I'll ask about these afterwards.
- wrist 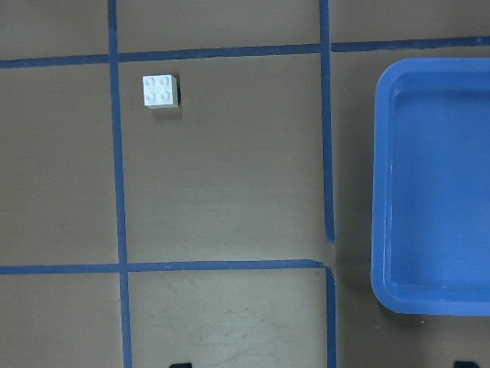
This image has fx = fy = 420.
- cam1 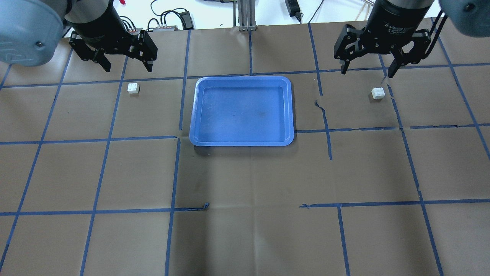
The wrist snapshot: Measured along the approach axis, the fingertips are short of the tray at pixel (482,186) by 0.311 meters.
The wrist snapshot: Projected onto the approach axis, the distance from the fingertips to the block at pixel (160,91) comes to 0.324 meters.
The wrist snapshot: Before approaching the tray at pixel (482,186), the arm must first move 0.196 meters right and 0.056 meters up.
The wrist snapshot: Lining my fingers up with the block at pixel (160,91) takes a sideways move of 0.158 meters left.
